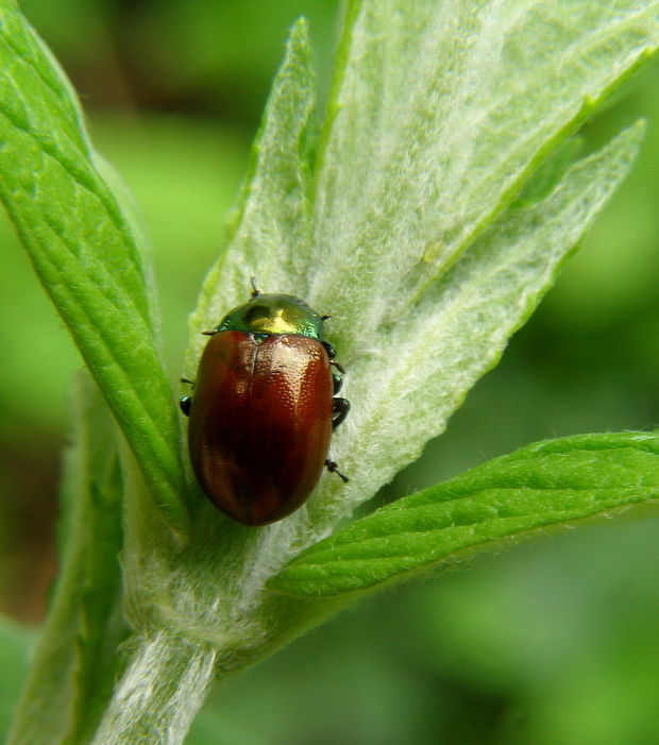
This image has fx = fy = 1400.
How far off is the green leaf at (x=80, y=590) from whoever took this picture? I need it in cm. Roughly is fine. Use a full sentence. -> Along the camera's viewing axis, the green leaf at (x=80, y=590) is 4cm out.
distance the green leaf at (x=80, y=590) and the reddish brown wing case at (x=260, y=423)
I need it in cm. Roughly is fine. Use a full sentence. -> Measured point to point, the green leaf at (x=80, y=590) and the reddish brown wing case at (x=260, y=423) are 1cm apart.
How far is pixel (x=139, y=356) located from pixel (x=349, y=135)? I need it in cm. Roughly is fine. Use a full sentence. -> Pixel (x=139, y=356) and pixel (x=349, y=135) are 1cm apart.
From where this photo was taken, how far away is pixel (x=349, y=135)? I need it in cm. Roughly is fine. Use a full sentence. -> Seen from the camera, pixel (x=349, y=135) lies at a depth of 4cm.
